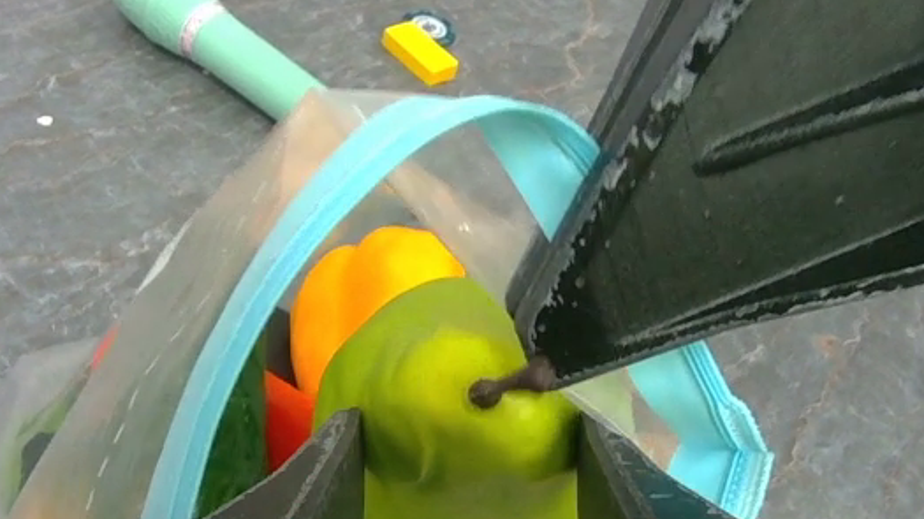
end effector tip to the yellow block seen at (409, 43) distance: 42.9 centimetres.
